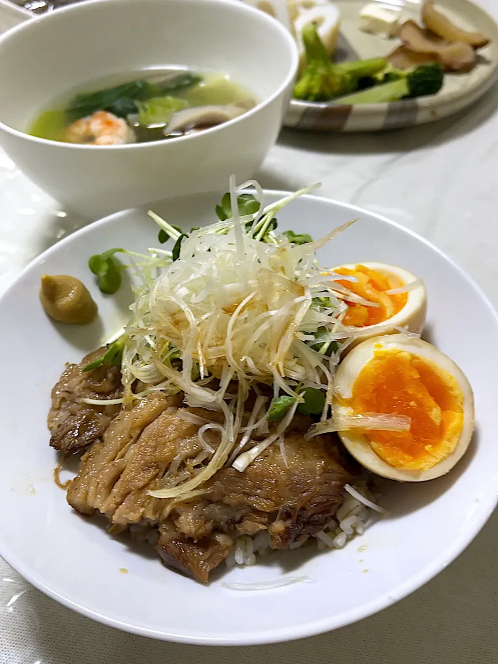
1. I'm curious how long the clear soup is.
around 10.4 cm
2. What gripper opening do I need for the shredded white leek?
around 8.0 cm
3. How long is the broccoli floret located at 400,86, as best you can tell?
around 5.6 cm
4. Guess the length of the glazed pork slice located at 223,496.
around 8.4 cm
